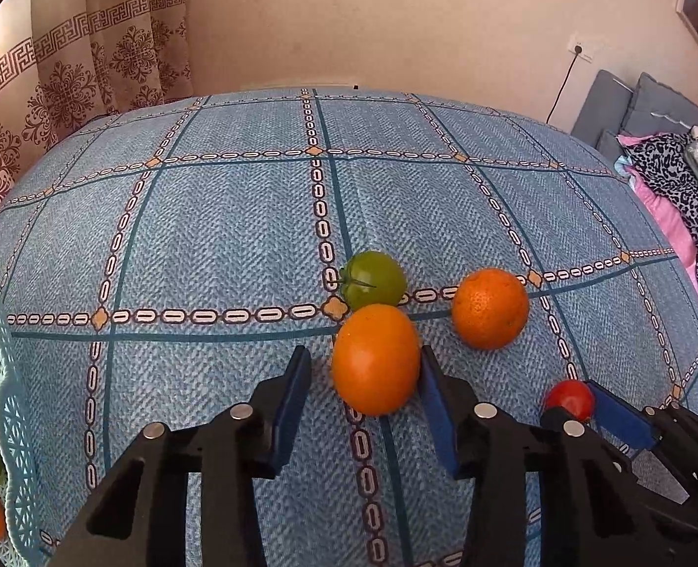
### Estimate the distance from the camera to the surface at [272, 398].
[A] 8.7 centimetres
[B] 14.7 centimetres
A

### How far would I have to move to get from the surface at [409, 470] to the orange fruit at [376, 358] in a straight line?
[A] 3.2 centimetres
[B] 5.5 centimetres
B

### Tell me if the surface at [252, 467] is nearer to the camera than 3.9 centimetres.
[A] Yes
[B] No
B

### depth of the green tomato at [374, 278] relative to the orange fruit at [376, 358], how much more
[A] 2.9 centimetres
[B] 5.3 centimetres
A

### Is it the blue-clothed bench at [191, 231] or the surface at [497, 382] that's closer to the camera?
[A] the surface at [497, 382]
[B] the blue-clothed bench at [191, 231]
A

